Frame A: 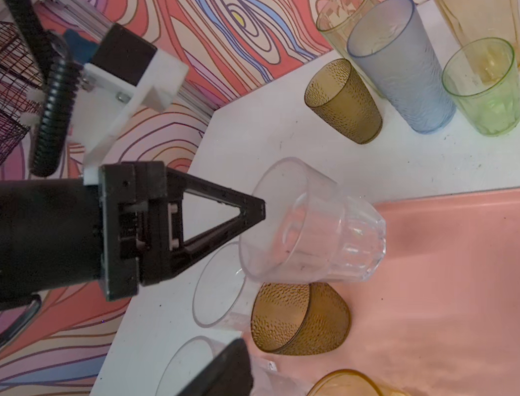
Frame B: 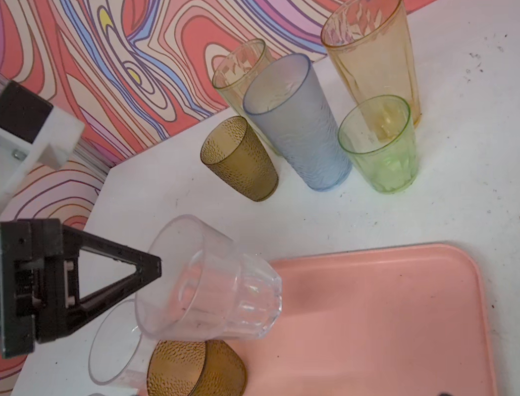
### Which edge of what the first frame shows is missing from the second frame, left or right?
left

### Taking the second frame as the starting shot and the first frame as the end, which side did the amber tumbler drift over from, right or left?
left

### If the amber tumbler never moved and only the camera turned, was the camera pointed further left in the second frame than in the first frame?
no

